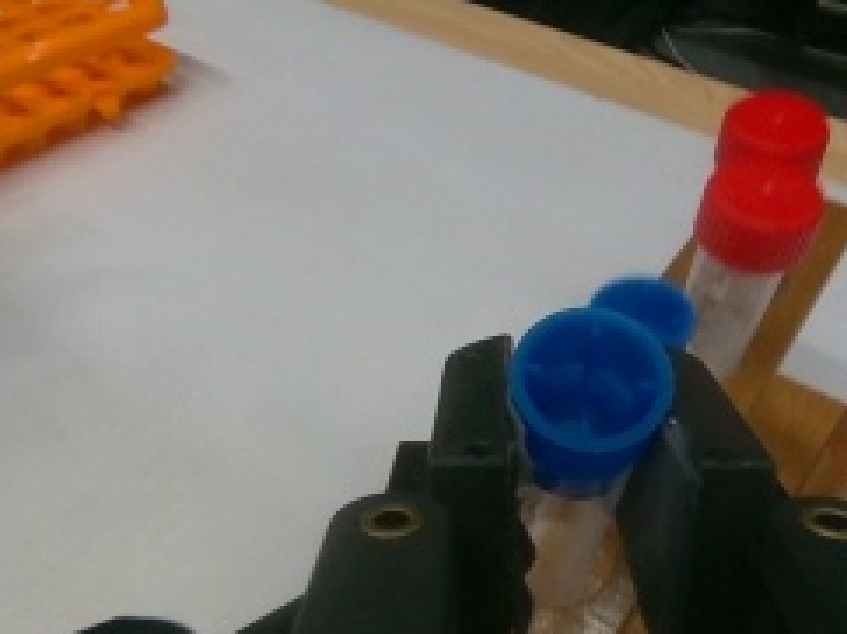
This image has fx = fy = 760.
In a horizontally mirrored copy of this shot, the blue cap @ (589, 373) sits on which side of the red cap @ (757, 215), left or right? -> right
Which is nearer the right edge of the frame, the blue cap @ (589, 373) or the red cap @ (757, 215)? -> the red cap
Using screen coordinates where y increases downward, is the dy needed to move a cursor from the blue cap @ (589, 373) to the red cap @ (757, 215) positive or negative? -> negative
Suppose the image is mirrored top-to-bottom; is the red cap @ (757, 215) then positioned lower in it than the blue cap @ (589, 373)? -> yes
